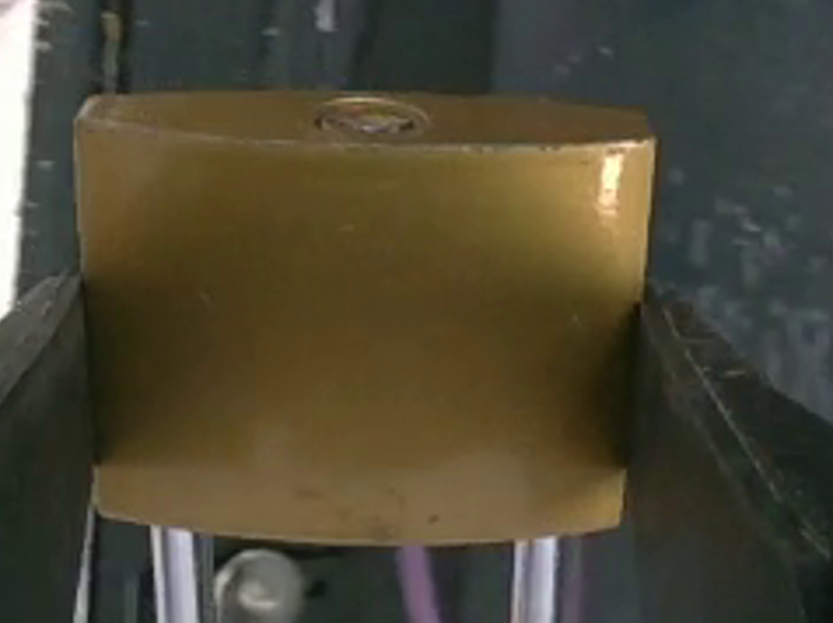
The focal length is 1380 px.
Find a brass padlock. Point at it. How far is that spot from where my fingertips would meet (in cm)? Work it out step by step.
Where the fingertips would meet: pixel (374, 323), depth ≈ 14.9 cm
Brass padlock: pixel (365, 306), depth ≈ 12.9 cm
Ahead = object depth − fingertip depth = 12.9 − 14.9 = -2.0 cm
Right of the fingertips ≈ 0.0 cm
Down from the fingertips ≈ -0.4 cm
Straight-line distance = √(ahead² + right² + down²) = √((-2.0)² + 0.0² + (-0.4)²) = 2.0 cm
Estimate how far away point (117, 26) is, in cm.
39.0
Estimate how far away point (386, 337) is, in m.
0.130
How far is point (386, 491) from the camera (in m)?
0.135
